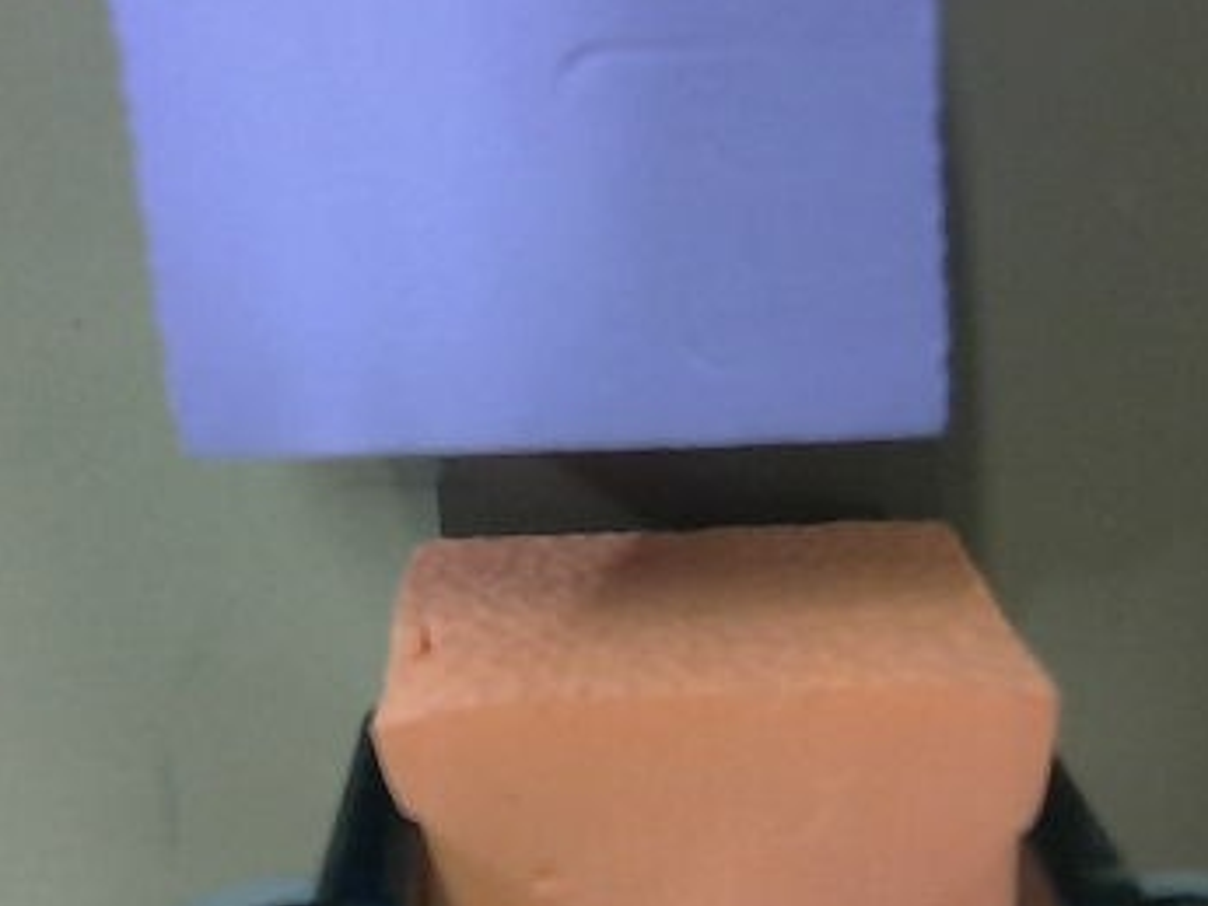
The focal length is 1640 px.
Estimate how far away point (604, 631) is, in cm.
14.3
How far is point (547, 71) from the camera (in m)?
0.12
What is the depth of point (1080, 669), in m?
0.19
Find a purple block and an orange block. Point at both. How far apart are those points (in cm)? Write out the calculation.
Purple block: pixel (540, 22), depth ≈ 12.1 cm
Orange block: pixel (716, 827), depth ≈ 13.2 cm
Offset across the image ≈ 6.4 cm
Depth offset = 13.2 - 12.1 = 1.1 cm
Total distance = sqrt(offset across the image^2 + depth offset^2) = sqrt(6.4^2 + 1.1^2) = 6.5 cm
